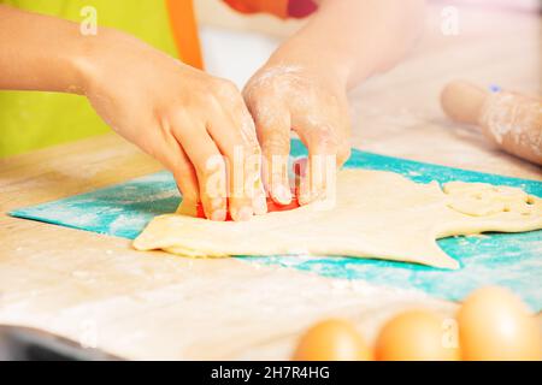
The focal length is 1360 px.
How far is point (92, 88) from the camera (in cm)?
100.9
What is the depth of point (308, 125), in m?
1.058
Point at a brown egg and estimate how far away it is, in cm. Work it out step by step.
Position in the image: (418, 338)
Edges: (377, 339), (457, 336)
Size in pixels = √((457 − 377)² + (339 − 336)²) = 80 px
Real size ≈ 4.4 cm
Depth = focal length × real size ÷ size in pixels = 1360 × 4.4 ÷ 80 = 74.8 cm
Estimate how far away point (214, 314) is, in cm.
86.4
